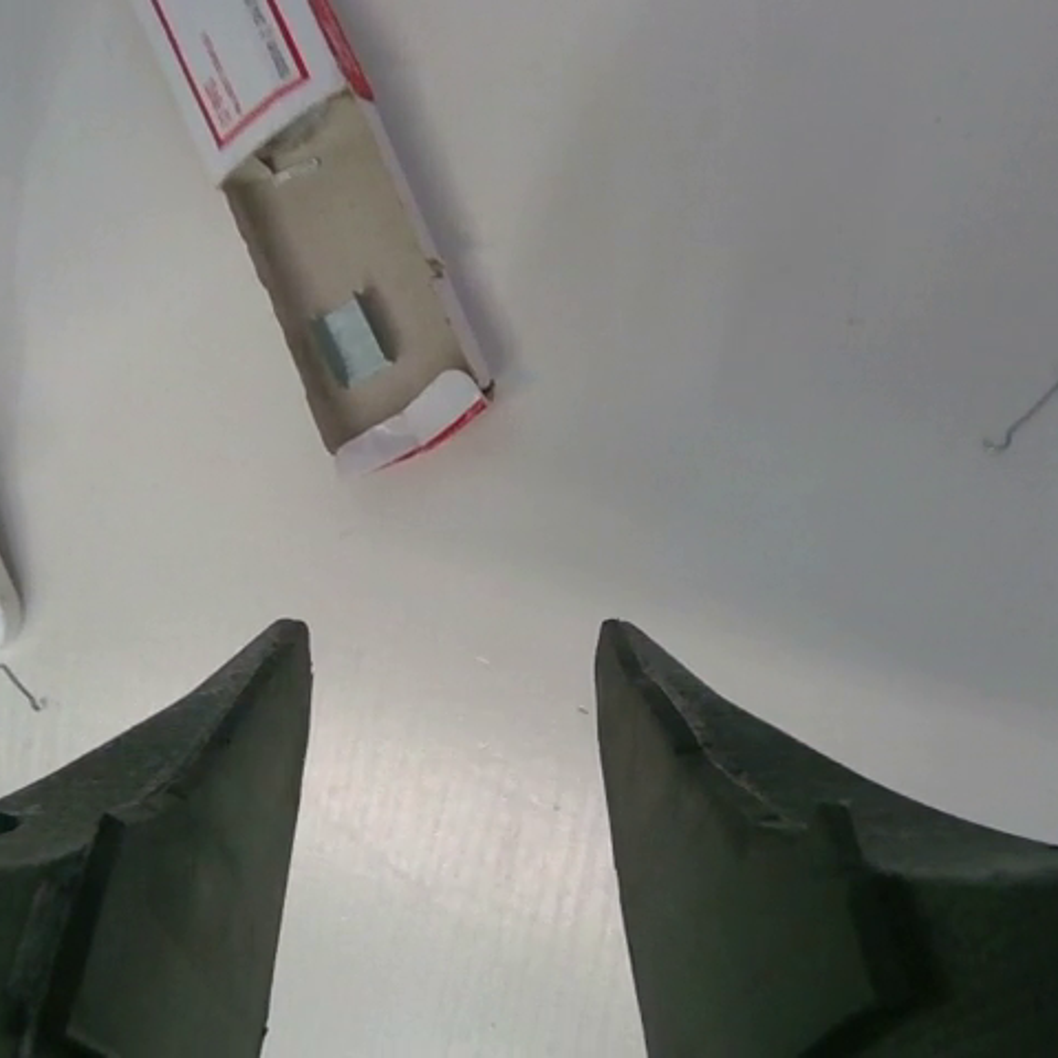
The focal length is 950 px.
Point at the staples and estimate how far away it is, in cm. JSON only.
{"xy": [353, 338], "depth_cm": 20.7}
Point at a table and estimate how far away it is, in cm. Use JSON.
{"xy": [845, 530], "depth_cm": 18.5}
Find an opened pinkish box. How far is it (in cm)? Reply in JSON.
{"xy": [371, 210], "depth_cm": 20.3}
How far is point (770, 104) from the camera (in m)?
0.18
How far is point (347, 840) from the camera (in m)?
0.22
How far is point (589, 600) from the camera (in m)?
0.20
